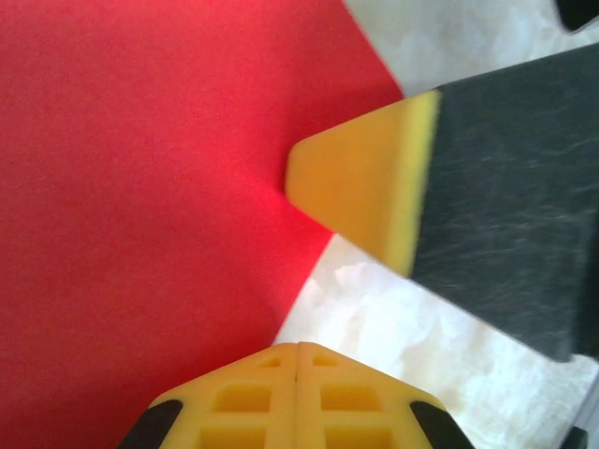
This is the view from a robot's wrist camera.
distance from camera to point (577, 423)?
33.5 centimetres
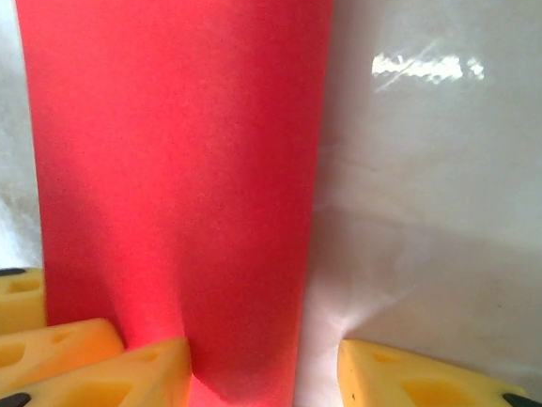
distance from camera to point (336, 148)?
7.3 centimetres
